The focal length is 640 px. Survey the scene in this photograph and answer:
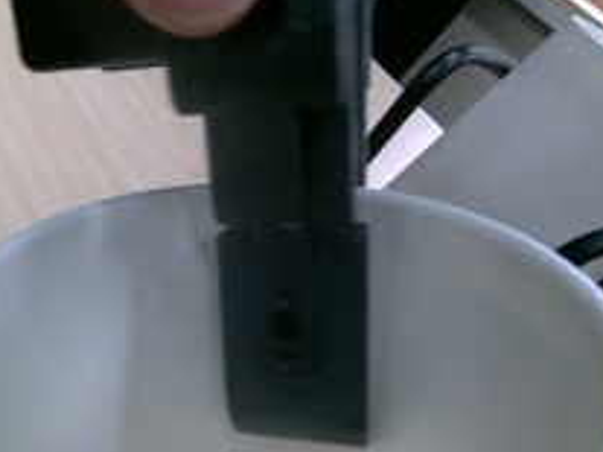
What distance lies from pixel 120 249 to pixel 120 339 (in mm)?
14

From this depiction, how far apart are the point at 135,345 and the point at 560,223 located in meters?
0.135

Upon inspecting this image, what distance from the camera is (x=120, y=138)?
1.000ft

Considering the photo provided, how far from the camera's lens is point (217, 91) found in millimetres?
75

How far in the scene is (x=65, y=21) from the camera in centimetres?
8.8

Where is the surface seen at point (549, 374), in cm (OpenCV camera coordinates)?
(2.9, 1.8, 8.2)

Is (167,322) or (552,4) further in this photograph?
(552,4)

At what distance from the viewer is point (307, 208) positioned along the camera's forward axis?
0.088 m

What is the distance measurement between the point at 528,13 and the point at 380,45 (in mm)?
452

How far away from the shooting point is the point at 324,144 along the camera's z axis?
8.5 cm

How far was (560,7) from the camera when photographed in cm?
159.0

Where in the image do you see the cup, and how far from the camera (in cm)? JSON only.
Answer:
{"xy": [120, 398], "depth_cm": 9.2}

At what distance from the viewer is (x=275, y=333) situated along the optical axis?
0.082 m

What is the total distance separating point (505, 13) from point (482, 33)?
0.218ft

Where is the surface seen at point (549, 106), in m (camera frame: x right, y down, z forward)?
(0.065, -0.032, 0.187)

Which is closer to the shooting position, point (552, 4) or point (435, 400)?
point (435, 400)

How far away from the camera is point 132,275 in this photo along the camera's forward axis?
96 millimetres

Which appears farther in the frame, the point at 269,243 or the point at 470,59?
the point at 470,59
